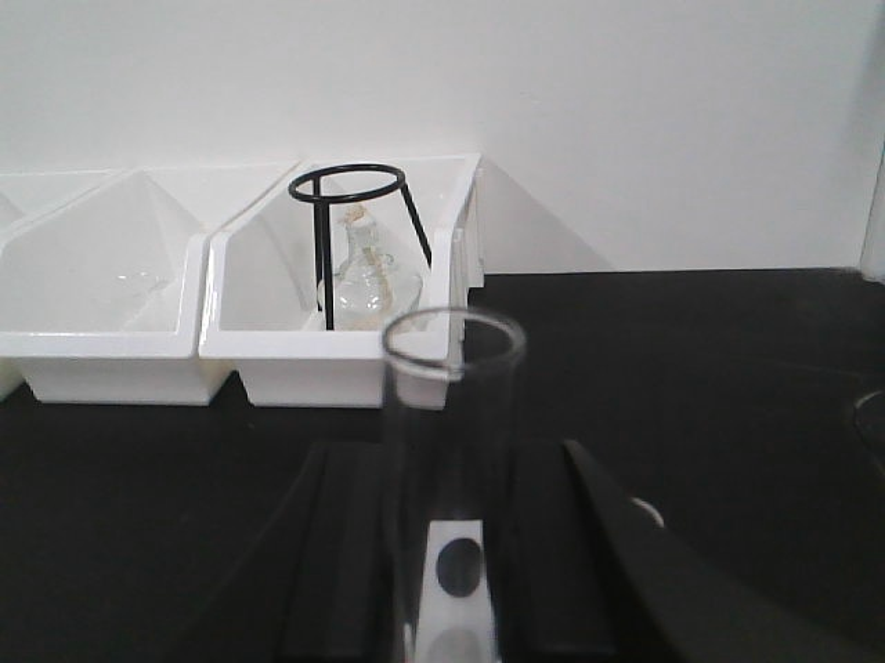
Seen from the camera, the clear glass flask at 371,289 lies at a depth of 49 cm.
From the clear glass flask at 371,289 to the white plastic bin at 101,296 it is 22 cm.
